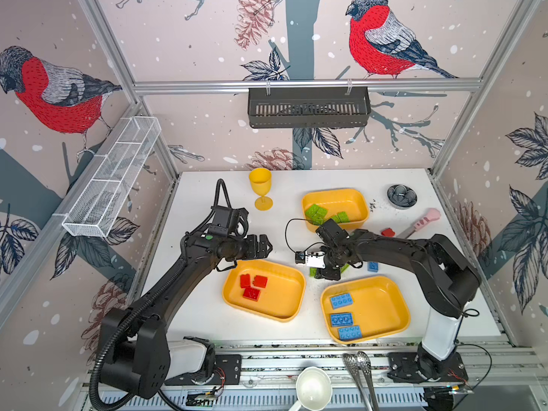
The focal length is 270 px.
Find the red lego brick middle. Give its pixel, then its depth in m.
(258, 281), 0.907 m
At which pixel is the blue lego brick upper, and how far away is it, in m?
(343, 319), 0.812 m
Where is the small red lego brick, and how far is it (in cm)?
(244, 279), 91.7 cm
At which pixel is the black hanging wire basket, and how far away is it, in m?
(267, 109), 0.972 m
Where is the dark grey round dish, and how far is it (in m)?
(399, 195), 1.133 m
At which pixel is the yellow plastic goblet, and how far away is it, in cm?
(260, 178), 105.6 cm
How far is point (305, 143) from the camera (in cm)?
119.0
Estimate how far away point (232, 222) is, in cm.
69.2
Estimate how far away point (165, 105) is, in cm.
103.6
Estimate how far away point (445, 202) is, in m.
1.20
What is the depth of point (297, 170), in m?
1.30
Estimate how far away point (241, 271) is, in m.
0.93
